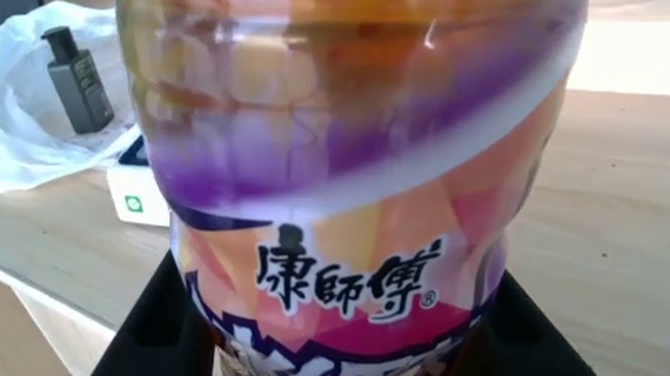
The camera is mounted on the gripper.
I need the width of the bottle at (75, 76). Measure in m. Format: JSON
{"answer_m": 0.058}
